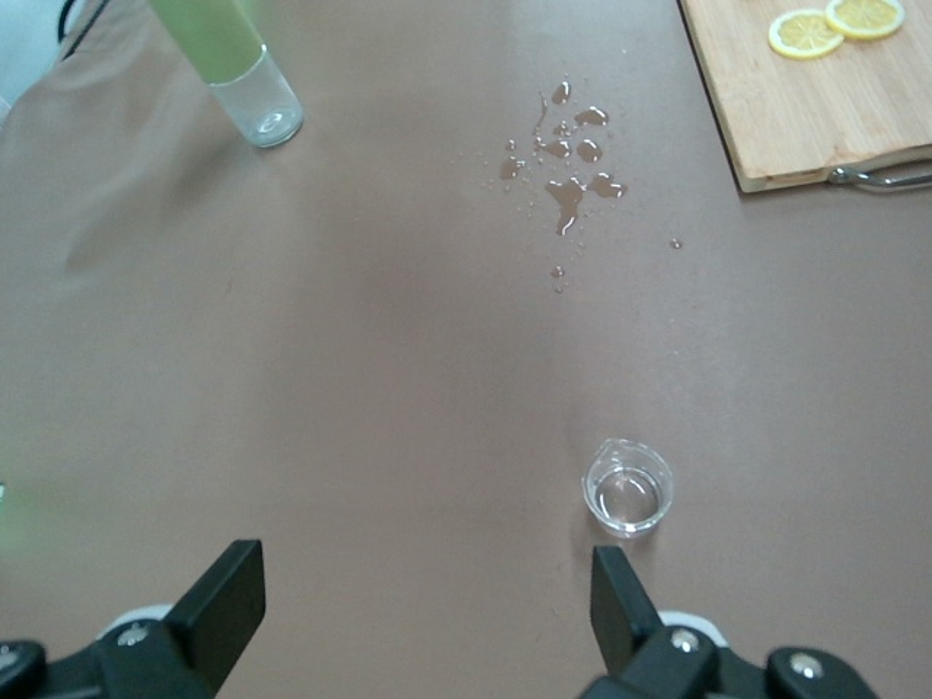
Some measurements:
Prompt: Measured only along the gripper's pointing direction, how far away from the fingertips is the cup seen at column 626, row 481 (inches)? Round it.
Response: 8

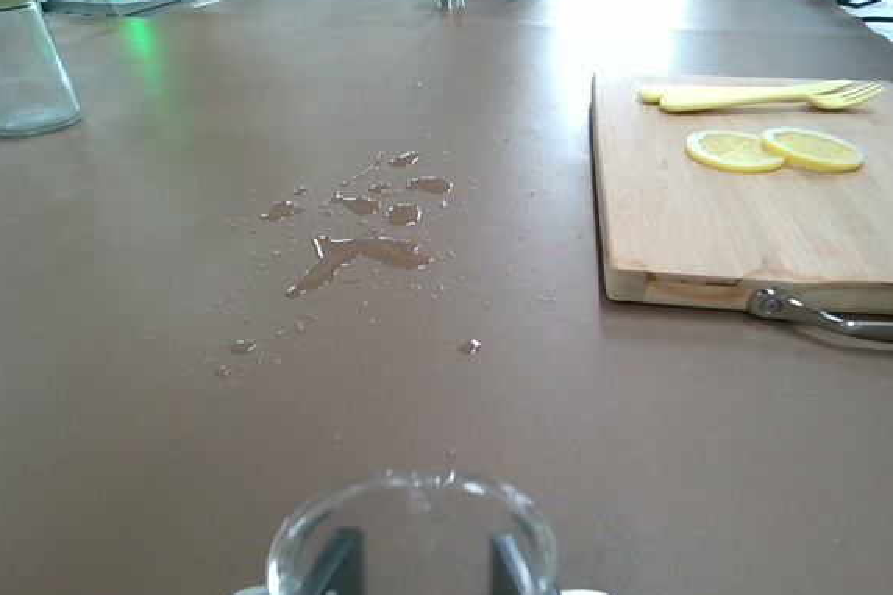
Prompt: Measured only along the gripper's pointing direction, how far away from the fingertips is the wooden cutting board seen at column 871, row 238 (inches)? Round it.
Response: 5

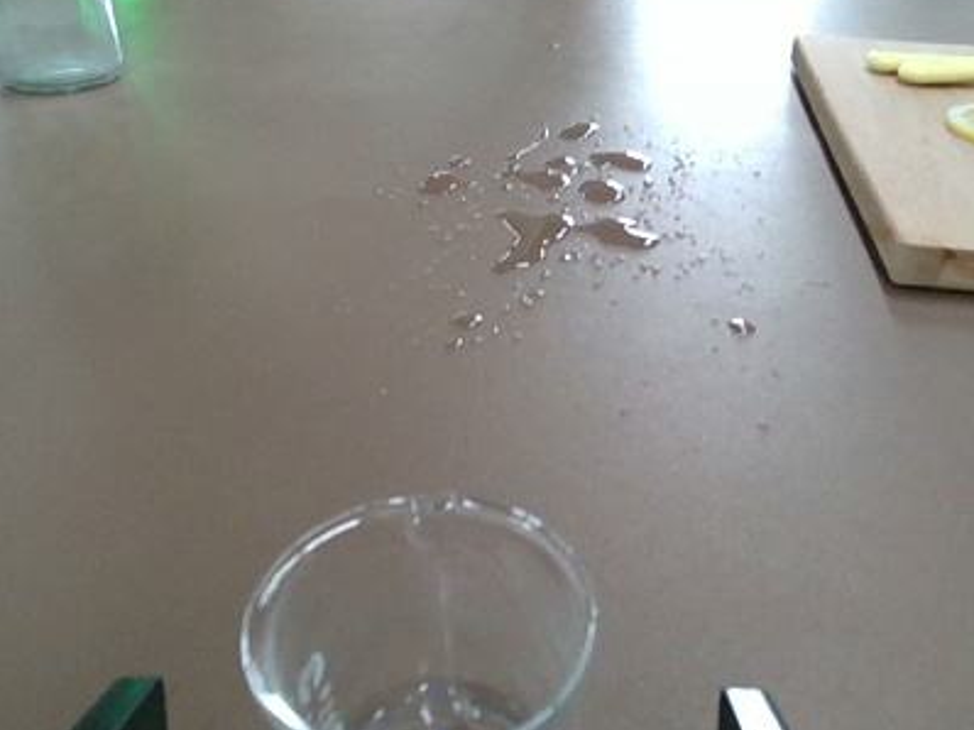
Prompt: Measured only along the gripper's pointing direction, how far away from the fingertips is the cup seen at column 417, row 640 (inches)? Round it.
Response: 1

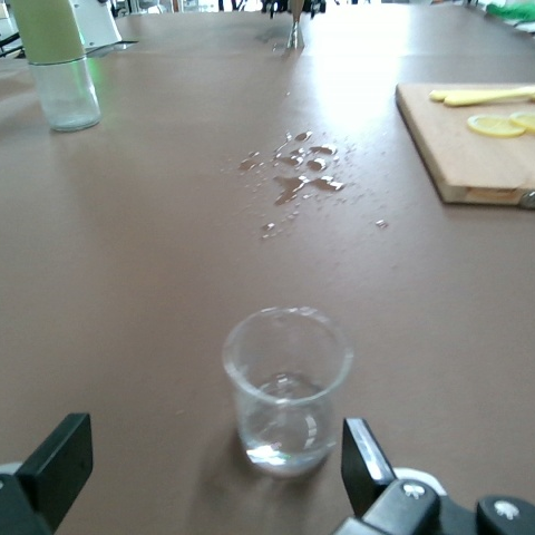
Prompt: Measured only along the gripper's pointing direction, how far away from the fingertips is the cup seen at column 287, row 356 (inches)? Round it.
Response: 3

